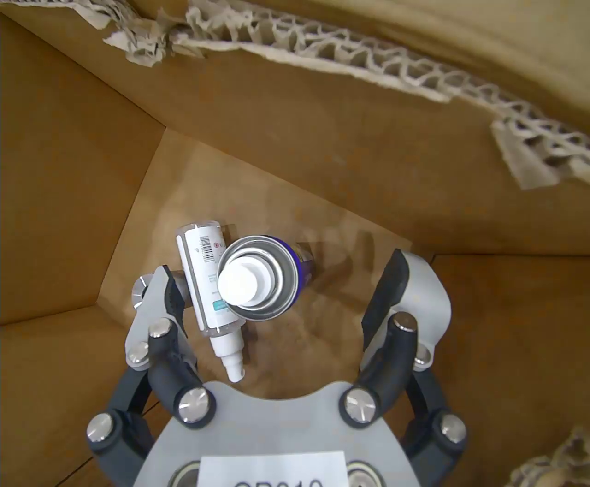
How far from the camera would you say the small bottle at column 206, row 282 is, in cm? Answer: 18.3 centimetres
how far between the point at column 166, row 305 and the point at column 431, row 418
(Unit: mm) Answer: 101 millimetres
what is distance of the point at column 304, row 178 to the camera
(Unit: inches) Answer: 6.7 inches
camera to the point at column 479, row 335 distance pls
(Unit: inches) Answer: 4.2 inches
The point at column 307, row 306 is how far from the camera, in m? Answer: 0.204 metres
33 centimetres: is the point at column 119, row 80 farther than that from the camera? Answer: Nope
